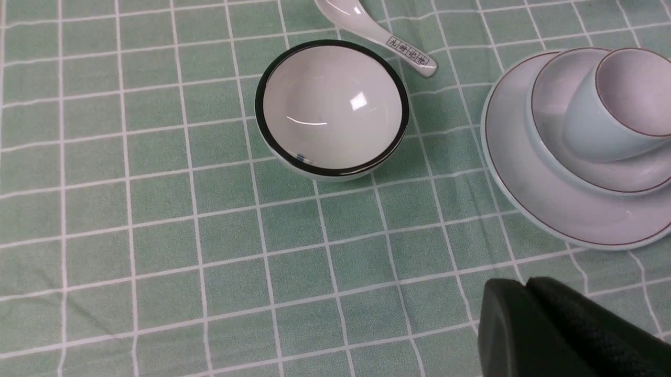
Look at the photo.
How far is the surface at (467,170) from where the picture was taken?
39.6 cm
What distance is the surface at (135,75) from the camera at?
40.0 cm
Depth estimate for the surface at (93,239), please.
35.2 cm
